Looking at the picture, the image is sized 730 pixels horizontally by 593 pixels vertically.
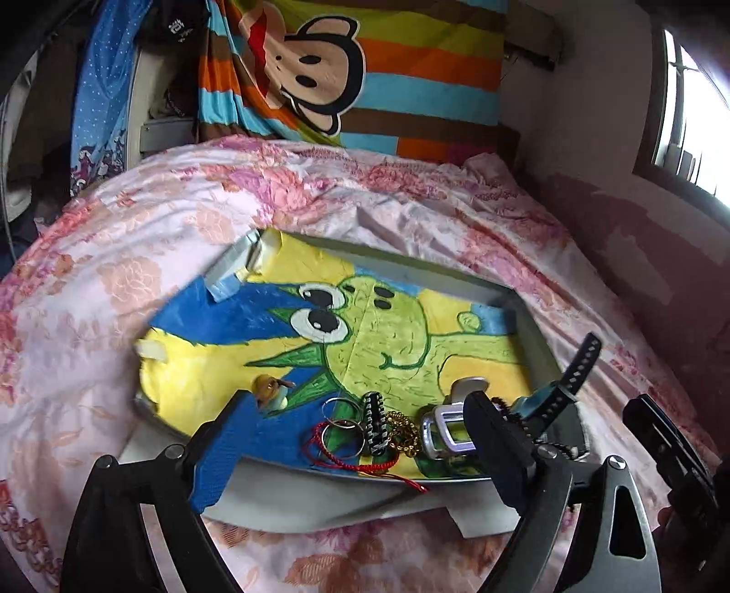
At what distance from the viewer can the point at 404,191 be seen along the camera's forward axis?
837 millimetres

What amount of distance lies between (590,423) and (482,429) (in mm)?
267

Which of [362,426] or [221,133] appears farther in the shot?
[221,133]

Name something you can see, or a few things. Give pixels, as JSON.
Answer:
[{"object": "gold chain", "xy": [402, 431]}, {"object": "red cord", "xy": [373, 470]}]

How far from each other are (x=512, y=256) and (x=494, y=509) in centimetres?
58.1

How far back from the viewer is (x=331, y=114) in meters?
1.075

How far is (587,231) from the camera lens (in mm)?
842

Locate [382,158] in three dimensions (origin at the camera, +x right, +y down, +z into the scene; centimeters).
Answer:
(9.3, -68.7, 106.7)

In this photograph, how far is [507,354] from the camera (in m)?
0.286

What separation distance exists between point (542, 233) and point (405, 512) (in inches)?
40.07

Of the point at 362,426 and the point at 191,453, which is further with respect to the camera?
the point at 362,426

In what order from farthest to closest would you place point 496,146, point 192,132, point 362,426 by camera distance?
point 496,146 → point 192,132 → point 362,426

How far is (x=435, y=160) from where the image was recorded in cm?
123.6

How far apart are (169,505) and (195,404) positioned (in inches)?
5.76

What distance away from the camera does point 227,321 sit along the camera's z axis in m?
0.236

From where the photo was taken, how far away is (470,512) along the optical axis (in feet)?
0.478

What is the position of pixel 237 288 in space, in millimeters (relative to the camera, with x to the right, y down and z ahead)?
(-124, -30, 262)

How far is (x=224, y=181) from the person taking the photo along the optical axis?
0.394 meters
